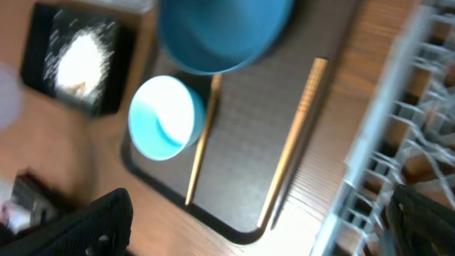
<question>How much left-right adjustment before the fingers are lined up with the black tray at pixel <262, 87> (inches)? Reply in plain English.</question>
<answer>It comes to 0.3 inches right.</answer>
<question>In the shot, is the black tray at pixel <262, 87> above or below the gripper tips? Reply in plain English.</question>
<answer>In the shot, the black tray at pixel <262, 87> is above the gripper tips.</answer>
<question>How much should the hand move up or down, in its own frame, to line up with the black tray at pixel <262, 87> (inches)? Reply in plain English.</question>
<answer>The gripper should go 1.8 inches down.</answer>
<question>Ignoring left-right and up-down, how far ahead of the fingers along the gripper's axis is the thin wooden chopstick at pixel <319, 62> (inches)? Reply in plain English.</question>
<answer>It's 10.2 inches.</answer>
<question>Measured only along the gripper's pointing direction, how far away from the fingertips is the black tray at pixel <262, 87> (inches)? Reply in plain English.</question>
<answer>10.8 inches from the fingertips.</answer>
